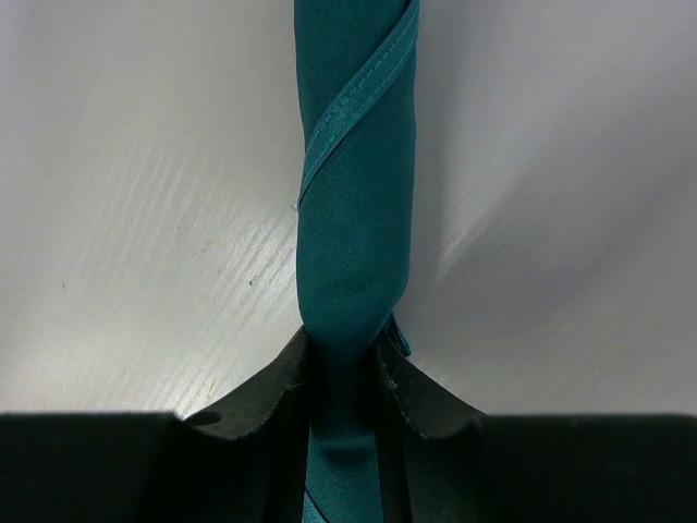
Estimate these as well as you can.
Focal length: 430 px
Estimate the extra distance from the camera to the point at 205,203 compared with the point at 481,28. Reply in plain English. Roughly 4.1 centimeters.
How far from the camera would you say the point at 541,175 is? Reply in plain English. It's 12.6 centimeters away.
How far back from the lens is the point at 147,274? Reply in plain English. Around 17.8 centimeters.
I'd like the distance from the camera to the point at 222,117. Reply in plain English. Looks like 15.0 centimeters.
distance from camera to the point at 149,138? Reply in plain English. Its depth is about 16.1 centimeters.
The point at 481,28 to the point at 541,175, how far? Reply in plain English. Somewhere around 4.6 centimeters.
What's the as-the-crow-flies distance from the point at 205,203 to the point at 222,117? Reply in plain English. The distance is about 3.2 centimeters.
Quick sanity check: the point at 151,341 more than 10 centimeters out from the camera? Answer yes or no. yes
